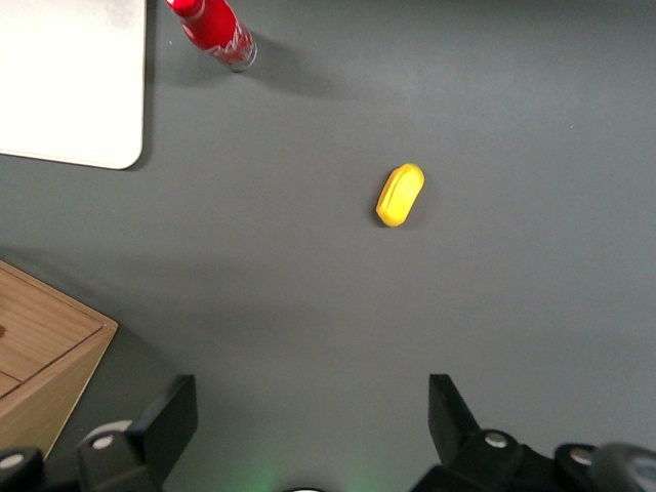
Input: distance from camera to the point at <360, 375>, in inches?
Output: 23.5 inches from the camera.
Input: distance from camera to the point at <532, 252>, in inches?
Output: 21.9 inches from the camera.
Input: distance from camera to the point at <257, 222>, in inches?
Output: 21.2 inches from the camera.
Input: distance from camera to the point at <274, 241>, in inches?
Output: 21.5 inches from the camera.
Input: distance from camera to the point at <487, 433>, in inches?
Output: 3.8 inches from the camera.
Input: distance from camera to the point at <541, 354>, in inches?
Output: 23.4 inches from the camera.
